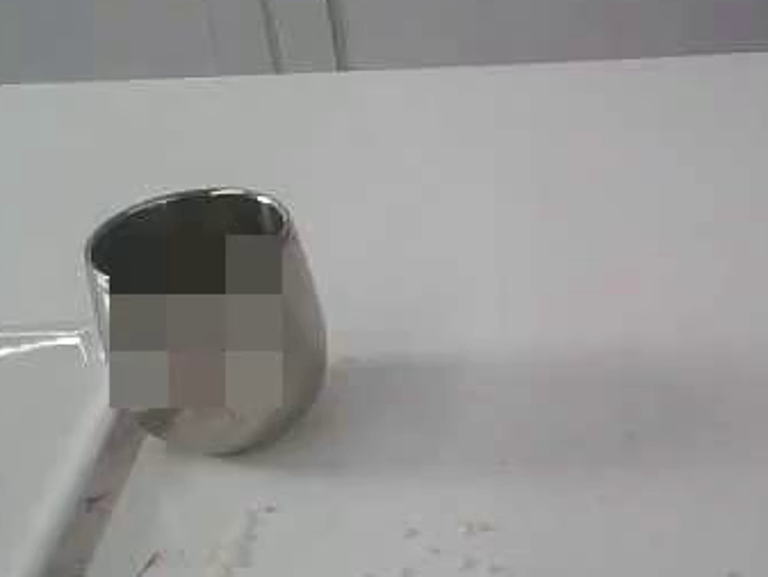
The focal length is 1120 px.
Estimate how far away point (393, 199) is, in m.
0.601
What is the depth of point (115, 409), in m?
0.415
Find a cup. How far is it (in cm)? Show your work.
Location: (208, 320)
Opposite edges: (186, 193), (233, 451)
Apparent span = sqrt((233 - 186)**2 + (451 - 193)**2) = 262 px
Physical span ~ 9.6 cm
Depth = focal length * physical span / apparent span = 1120 * 9.6 / 262 = 41.0 cm
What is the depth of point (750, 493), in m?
0.387
